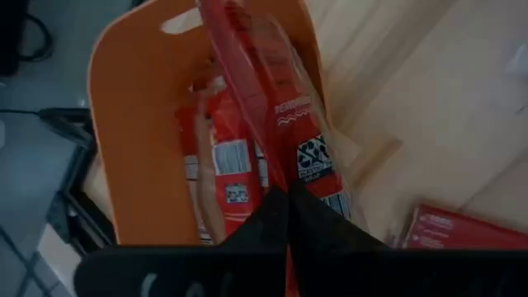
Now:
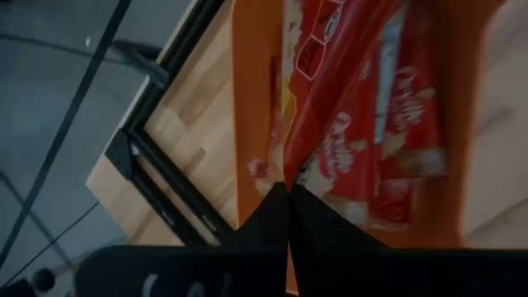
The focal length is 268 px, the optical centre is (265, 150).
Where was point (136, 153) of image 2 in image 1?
[73, 214]
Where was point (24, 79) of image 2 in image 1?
[29, 147]
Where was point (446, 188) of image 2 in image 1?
hidden
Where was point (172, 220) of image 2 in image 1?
hidden
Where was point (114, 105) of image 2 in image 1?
hidden
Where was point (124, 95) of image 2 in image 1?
hidden
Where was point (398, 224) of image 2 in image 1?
hidden
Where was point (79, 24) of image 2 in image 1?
[75, 91]
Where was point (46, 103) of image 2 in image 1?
[49, 167]
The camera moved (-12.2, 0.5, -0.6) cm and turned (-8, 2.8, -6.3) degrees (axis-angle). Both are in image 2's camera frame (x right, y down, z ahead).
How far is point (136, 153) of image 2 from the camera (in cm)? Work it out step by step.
Same point in image 1: (73, 214)
Lens distortion: small
Corrected for the turn = (73, 214) rotated by (8, -2.8, 6.3) degrees = (52, 155)
Disparity in x = 52 − 136 = -84 px
Pixels from centre = 52 − 265 = -213 px
Depth = (focal length × move right − pixels from centre × move ahead) / disparity = (268 × (-12.2) − (-213) × (-0.6)) / (-84) = (-3269.6 − 127.8) / (-84) = -3397.4 / (-84) = 40.4 cm
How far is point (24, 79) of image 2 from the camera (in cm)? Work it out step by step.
Same point in image 1: (29, 147)
Lens distortion: small
Corrected for the turn = (29, 147) rotated by (8, -2.8, 6.3) degrees = (4, 80)
Disparity in x = 4 − 24 = -20 px
Pixels from centre = 4 − 265 = -261 px
Depth = (focal length × move right − pixels from centre × move ahead) / disparity = (268 × (-12.2) − (-261) × (-0.6)) / (-20) = (-3269.6 − 156.6) / (-20) = -3426.2 / (-20) = 171.3 cm
